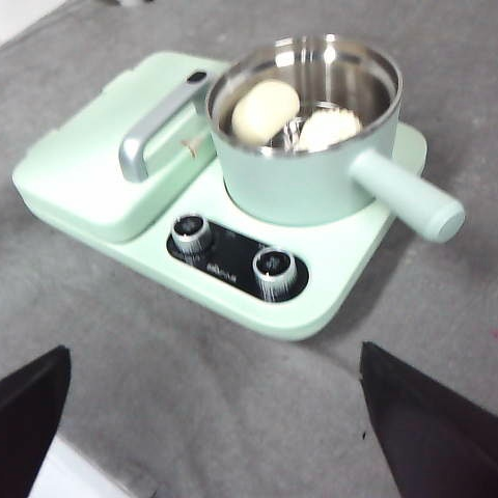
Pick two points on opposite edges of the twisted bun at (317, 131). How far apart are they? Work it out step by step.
Physical size ≈ 4.9 cm
Edges: (298, 142), (353, 113)
Size in the image = √((353 - 298)² + (142 - 113)²) = 62 px
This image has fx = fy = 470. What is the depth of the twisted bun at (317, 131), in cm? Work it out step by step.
Distance = focal length · physical size / size in the image = 470 · 4.9 / 62 = 37.1 cm
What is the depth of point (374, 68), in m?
0.380
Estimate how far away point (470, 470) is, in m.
0.078
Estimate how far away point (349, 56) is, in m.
0.400
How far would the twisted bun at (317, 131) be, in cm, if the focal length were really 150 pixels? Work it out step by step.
Distance = focal length · physical size / size in the image = 150 · 4.9 / 62 = 11.9 cm
